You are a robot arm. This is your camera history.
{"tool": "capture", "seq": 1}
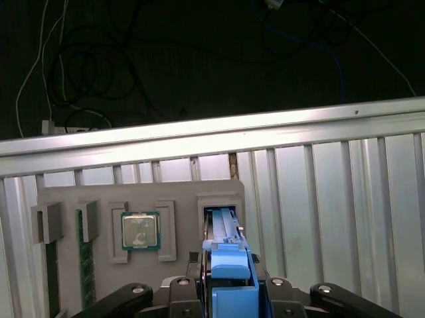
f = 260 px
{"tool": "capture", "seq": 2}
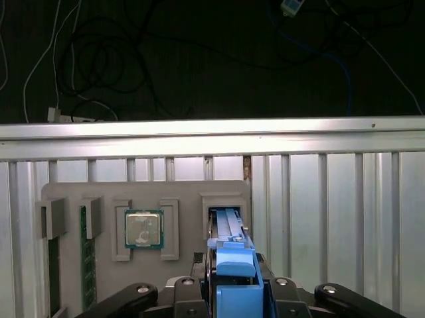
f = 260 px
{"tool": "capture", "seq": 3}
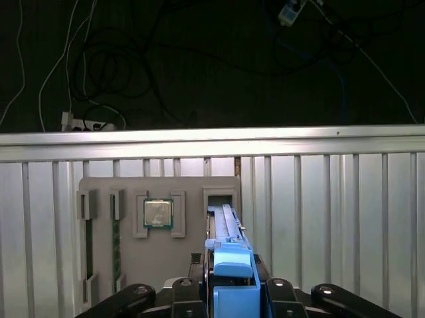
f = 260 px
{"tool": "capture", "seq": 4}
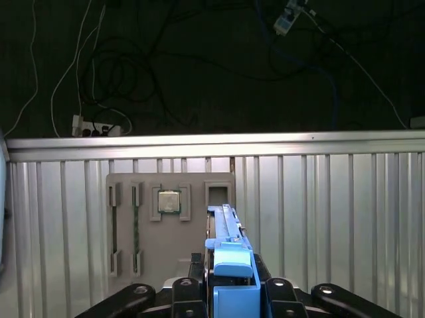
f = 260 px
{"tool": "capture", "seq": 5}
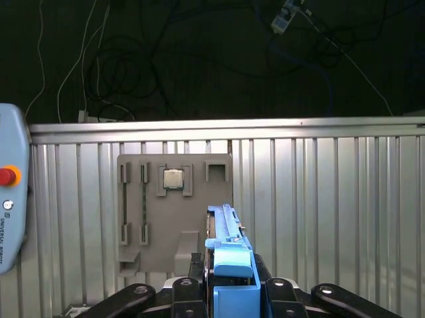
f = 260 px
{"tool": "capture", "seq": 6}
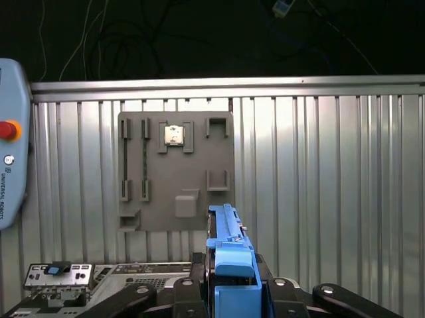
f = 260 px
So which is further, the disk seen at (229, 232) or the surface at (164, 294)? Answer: Between the disk seen at (229, 232) and the surface at (164, 294), the one lying at greater depth is the disk seen at (229, 232).
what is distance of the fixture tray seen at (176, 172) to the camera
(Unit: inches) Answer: The fixture tray seen at (176, 172) is at a depth of 18.7 inches.
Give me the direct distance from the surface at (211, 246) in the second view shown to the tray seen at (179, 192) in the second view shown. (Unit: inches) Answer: distance from the surface at (211, 246) in the second view shown to the tray seen at (179, 192) in the second view shown is roughly 4.5 inches
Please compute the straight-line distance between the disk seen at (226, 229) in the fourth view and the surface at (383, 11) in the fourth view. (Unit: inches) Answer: As the crow flies, the disk seen at (226, 229) in the fourth view to the surface at (383, 11) in the fourth view is 62.6 inches.
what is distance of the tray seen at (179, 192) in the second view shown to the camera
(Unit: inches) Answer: The z-distance from the camera to the tray seen at (179, 192) in the second view shown is 10.2 inches.
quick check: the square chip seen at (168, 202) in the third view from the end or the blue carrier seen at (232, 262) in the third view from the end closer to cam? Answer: The nearer to the camera, of the square chip seen at (168, 202) in the third view from the end and the blue carrier seen at (232, 262) in the third view from the end, is the blue carrier.
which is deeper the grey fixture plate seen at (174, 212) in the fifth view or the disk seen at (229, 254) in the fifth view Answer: Of the two, the grey fixture plate seen at (174, 212) in the fifth view and the disk seen at (229, 254) in the fifth view, the farther is the grey fixture plate.
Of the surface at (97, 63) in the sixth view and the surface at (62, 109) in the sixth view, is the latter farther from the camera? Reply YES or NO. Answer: NO.
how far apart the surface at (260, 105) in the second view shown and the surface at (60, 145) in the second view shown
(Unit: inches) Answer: Straight-line distance, the surface at (260, 105) in the second view shown to the surface at (60, 145) in the second view shown: 37.2 inches.
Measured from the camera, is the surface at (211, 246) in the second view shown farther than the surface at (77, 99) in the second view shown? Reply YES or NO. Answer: NO.
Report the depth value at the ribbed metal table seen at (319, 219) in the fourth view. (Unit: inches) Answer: The ribbed metal table seen at (319, 219) in the fourth view lies at roughly 17.2 inches from the camera.
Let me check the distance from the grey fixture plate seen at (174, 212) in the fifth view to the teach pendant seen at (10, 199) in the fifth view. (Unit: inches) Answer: Between the grey fixture plate seen at (174, 212) in the fifth view and the teach pendant seen at (10, 199) in the fifth view, the distance is 11.0 inches.
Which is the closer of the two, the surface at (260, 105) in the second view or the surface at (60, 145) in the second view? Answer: Of the two, the surface at (260, 105) in the second view and the surface at (60, 145) in the second view, the one nearest the camera is the surface at (60, 145) in the second view.
